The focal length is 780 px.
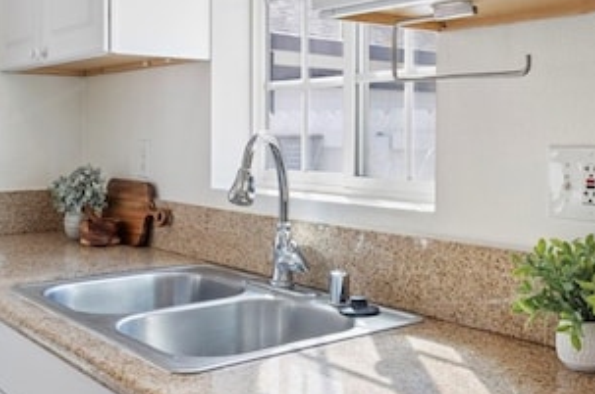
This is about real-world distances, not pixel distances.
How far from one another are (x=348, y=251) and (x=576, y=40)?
0.67 metres

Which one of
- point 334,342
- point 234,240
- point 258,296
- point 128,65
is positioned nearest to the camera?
point 334,342

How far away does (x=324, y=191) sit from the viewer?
6.56ft

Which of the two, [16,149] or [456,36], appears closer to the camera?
[456,36]

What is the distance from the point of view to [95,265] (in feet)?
6.79

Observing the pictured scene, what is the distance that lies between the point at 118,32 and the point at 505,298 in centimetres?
120

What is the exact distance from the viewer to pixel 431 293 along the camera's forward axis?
150 cm

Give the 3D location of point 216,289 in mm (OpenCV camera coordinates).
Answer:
(-198, 225, 1939)

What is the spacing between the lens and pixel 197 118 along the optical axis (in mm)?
2230

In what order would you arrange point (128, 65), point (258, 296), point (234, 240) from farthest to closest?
point (128, 65), point (234, 240), point (258, 296)

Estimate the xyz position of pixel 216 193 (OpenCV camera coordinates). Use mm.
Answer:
(-222, -13, 2158)

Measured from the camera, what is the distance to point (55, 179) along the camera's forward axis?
9.09ft

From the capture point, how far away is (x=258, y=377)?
1.17m

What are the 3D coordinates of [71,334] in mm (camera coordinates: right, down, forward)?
(-391, 237, 1377)

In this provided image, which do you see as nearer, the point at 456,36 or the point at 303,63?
the point at 456,36

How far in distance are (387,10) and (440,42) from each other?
0.90 feet

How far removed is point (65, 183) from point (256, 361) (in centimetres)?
150

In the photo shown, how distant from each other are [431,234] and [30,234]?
1686mm

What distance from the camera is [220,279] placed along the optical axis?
193 centimetres

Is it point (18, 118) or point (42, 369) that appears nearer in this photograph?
point (42, 369)

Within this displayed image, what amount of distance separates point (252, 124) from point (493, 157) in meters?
0.98

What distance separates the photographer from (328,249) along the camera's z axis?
1.75 meters

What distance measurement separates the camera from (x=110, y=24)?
6.50ft
